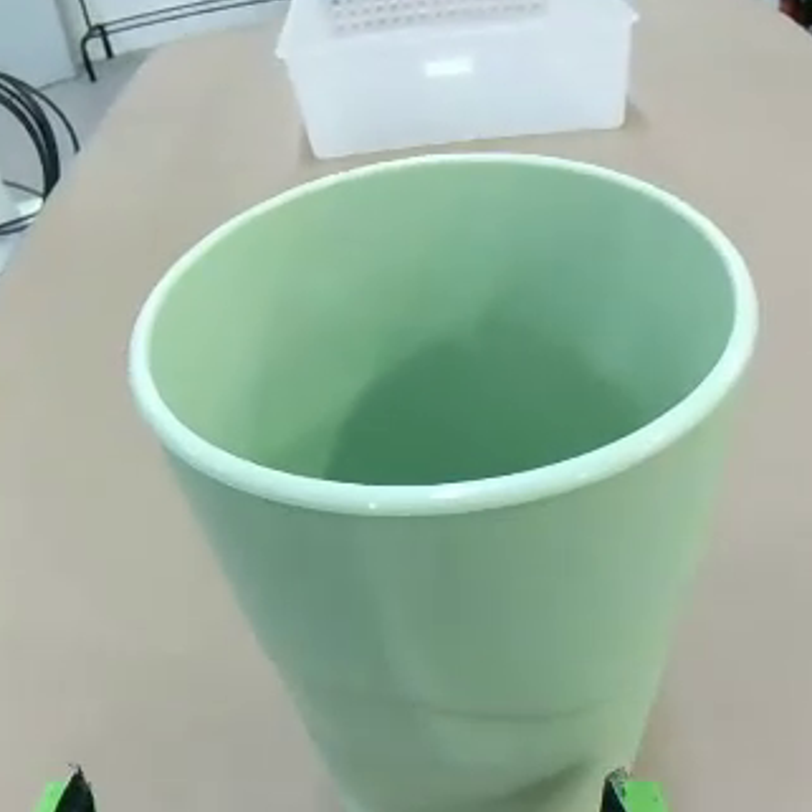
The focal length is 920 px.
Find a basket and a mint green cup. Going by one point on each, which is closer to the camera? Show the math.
Basket: at (509, 41), depth ≈ 45.5 cm
Mint green cup: at (436, 383), depth ≈ 17.6 cm
Compare the depths: 17.6 < 45.5
Closer: mint green cup
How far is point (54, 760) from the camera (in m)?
0.27
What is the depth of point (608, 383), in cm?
15.8
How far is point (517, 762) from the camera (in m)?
0.14
